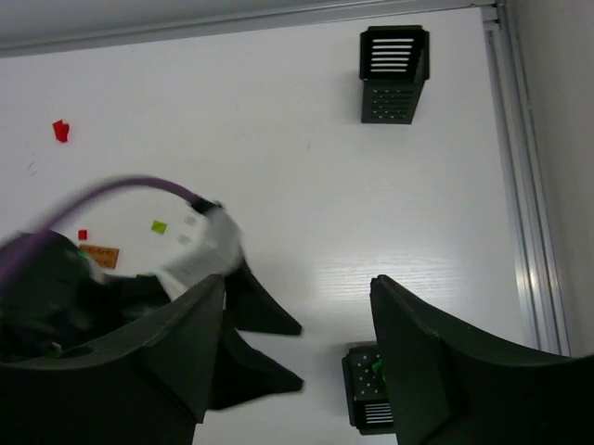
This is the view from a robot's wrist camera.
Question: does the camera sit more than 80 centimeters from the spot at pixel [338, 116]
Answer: no

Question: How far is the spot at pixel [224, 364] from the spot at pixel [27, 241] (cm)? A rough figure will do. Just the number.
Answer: 15

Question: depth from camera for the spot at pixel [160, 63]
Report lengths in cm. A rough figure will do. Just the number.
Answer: 61

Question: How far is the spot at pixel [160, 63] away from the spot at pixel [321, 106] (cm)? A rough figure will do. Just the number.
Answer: 29

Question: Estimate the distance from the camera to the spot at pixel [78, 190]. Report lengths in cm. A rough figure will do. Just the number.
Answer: 59

